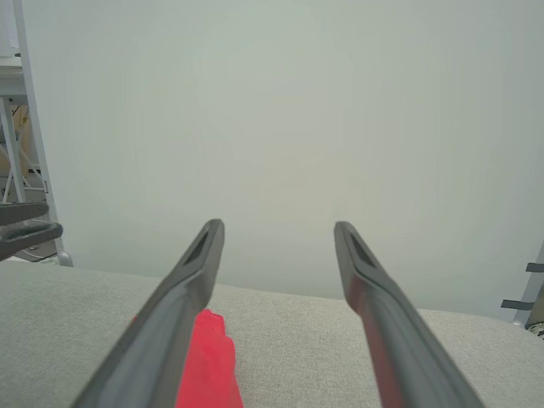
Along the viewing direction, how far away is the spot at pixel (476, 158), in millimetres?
The depth is 539 mm.
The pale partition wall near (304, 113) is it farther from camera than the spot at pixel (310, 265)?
No
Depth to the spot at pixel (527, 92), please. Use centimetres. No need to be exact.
I'd estimate 49 cm.
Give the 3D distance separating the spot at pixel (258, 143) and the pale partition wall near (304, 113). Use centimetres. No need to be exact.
~11 cm
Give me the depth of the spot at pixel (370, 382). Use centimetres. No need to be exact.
Estimated at 30 cm.
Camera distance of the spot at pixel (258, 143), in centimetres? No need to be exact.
Depth: 60 cm.
